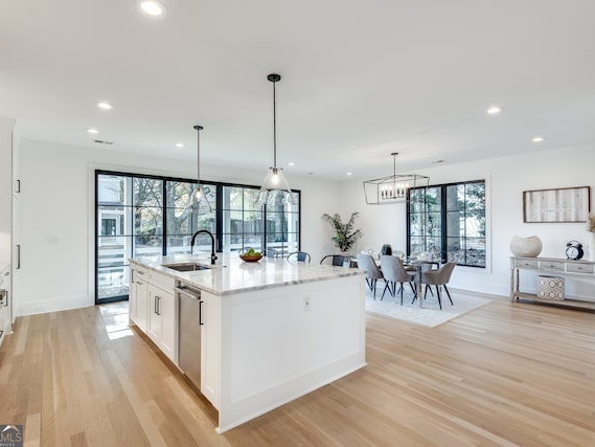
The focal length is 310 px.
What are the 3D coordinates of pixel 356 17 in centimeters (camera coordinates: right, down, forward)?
(36, -128, 195)

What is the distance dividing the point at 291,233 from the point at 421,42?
6.19 m

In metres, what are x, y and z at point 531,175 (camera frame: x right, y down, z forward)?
(4.19, -0.86, 5.71)

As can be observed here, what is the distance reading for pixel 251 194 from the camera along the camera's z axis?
7.24m

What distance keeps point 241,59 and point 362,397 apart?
2.80 meters

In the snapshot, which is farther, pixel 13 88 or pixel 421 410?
pixel 13 88

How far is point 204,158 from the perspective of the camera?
5945mm

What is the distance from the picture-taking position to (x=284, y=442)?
6.40ft

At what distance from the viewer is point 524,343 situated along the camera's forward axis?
11.8 ft

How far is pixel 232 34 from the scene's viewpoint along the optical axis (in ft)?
6.91

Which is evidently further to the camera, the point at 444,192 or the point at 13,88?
the point at 444,192

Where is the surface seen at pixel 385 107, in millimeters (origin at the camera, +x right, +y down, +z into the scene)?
(952, -1264, 3431)

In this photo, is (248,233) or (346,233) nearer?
(248,233)

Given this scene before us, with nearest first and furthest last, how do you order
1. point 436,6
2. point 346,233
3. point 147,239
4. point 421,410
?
point 436,6, point 421,410, point 147,239, point 346,233

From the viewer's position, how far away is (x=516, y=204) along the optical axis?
5.88 m

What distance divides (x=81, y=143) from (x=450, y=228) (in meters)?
7.06

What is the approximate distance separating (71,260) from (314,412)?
465 cm

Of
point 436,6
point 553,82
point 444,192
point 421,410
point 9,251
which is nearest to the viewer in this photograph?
point 436,6

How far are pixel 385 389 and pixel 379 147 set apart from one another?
3714mm

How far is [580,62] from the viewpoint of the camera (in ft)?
8.25

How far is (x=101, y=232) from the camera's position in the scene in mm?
5245

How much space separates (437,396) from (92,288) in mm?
5219

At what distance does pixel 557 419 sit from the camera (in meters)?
2.22
